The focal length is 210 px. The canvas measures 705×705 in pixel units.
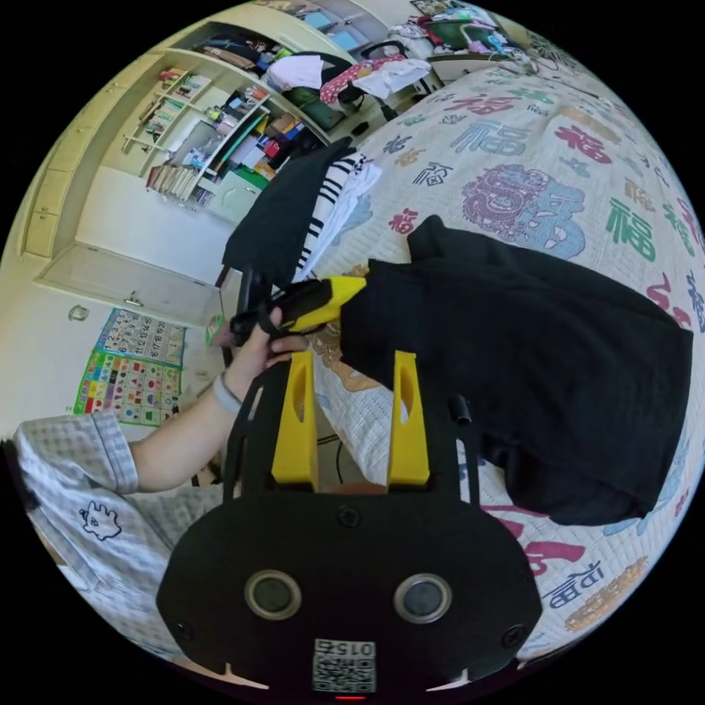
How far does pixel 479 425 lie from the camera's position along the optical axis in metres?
0.18

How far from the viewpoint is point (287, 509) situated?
45 millimetres

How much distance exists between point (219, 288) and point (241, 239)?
2.57 meters

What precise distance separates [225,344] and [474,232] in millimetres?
1874

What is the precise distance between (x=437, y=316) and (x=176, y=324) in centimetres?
209.5

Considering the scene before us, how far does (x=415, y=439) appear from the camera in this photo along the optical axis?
7.1 centimetres

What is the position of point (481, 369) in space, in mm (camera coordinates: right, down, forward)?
(125, 12, 181)

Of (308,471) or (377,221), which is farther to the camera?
(377,221)

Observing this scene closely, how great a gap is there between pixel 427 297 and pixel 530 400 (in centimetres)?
15.0

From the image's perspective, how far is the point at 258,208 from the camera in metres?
0.39

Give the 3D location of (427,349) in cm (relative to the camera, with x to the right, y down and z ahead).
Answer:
(7.8, -0.9, 21.1)

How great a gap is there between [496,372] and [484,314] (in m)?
0.06

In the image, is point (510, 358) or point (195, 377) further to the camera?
point (195, 377)

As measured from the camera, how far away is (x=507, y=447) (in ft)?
0.53

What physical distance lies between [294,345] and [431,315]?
0.15 meters

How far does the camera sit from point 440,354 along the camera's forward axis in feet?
0.67

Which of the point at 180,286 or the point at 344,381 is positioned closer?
the point at 344,381

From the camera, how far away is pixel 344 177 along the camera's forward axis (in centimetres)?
32.6

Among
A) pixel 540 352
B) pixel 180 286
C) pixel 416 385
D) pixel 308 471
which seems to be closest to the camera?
pixel 308 471

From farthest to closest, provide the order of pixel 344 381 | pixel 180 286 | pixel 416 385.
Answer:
1. pixel 180 286
2. pixel 344 381
3. pixel 416 385

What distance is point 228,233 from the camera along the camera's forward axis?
187.9cm

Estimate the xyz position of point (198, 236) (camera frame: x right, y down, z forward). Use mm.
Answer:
(-1727, -1348, 1681)

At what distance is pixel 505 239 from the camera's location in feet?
0.65
